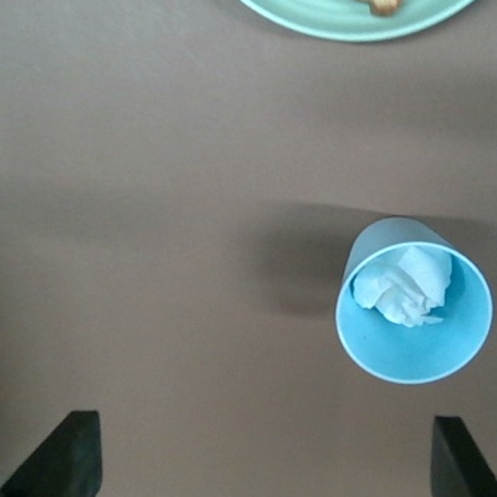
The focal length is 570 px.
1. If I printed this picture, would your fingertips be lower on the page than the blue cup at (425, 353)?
Yes.
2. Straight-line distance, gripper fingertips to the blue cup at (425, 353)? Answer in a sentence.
It's 6.4 inches.
